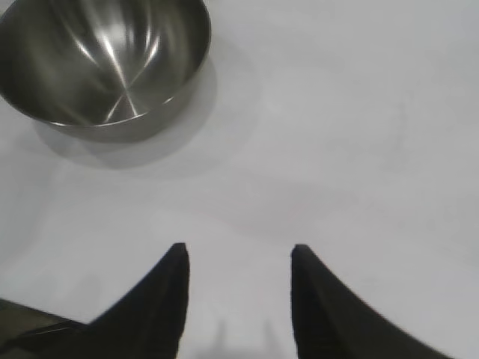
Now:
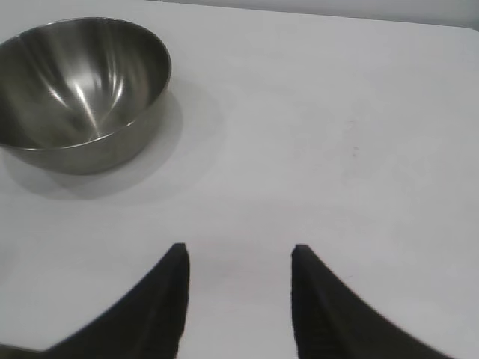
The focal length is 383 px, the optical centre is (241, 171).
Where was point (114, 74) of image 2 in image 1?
[148, 28]
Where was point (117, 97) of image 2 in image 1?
[151, 55]
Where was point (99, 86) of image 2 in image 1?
[131, 40]
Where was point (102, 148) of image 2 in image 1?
[133, 124]
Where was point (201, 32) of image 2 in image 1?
out of view
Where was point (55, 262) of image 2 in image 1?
[83, 236]
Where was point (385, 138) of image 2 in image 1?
[435, 132]
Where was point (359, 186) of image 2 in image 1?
[399, 186]
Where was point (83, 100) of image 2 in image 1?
[112, 56]
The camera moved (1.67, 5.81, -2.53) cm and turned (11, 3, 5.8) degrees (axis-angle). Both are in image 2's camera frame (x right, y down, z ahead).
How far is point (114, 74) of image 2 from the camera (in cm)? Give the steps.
Same point in image 1: (148, 28)
Lens distortion: small
With the camera's turn undone = (148, 28) rotated by (-11, -3, -5.8) degrees = (122, 116)
Shift in y = 116 - 74 = 42 px
Pixels from centre = 116 - 171 = -55 px
Depth = (focal length × move down - pixels from centre × move ahead) / shift = (383 × 5.81 - (-55) × (-2.53)) / 42 = (2225.23 - 139.15) / 42 = 2086.08 / 42 = 49.7 cm
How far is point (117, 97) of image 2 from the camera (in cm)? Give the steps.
Same point in image 1: (151, 55)
Lens distortion: small
With the camera's turn undone = (151, 55) rotated by (-11, -3, -5.8) degrees = (126, 141)
Shift in y = 141 - 97 = 44 px
Pixels from centre = 141 - 171 = -30 px
Depth = (focal length × move down - pixels from centre × move ahead) / shift = (383 × 5.81 - (-30) × (-2.53)) / 44 = (2225.23 - 75.9) / 44 = 2149.33 / 44 = 48.8 cm
